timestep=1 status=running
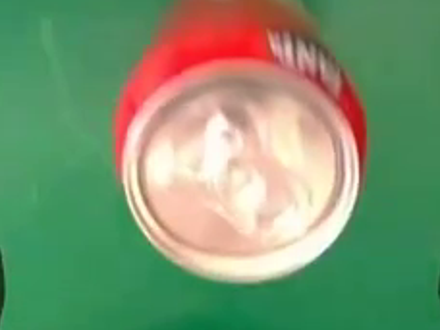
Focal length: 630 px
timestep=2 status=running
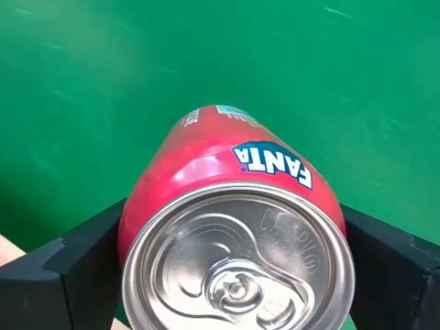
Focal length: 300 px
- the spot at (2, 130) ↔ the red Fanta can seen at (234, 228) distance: 192 millimetres
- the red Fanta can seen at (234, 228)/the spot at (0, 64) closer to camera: the red Fanta can seen at (234, 228)
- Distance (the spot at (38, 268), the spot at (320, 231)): 60 millimetres
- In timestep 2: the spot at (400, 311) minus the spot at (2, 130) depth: -114 millimetres
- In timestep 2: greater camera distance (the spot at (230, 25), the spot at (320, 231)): the spot at (230, 25)
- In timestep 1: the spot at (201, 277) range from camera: 305 millimetres
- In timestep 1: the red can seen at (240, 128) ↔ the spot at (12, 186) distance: 174 millimetres
